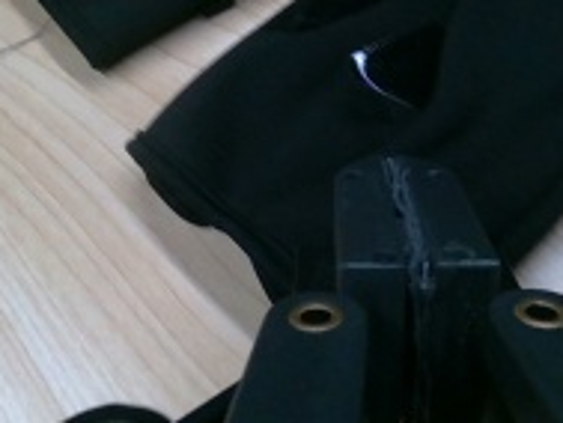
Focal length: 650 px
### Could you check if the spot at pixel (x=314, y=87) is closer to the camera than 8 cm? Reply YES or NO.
NO

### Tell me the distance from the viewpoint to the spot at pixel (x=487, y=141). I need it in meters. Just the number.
0.144

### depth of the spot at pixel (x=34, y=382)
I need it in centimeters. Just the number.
15.0

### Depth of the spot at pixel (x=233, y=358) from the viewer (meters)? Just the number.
0.146

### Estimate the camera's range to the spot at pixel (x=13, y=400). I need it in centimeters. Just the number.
14.9

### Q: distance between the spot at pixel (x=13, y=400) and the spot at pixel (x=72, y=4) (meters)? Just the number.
0.109

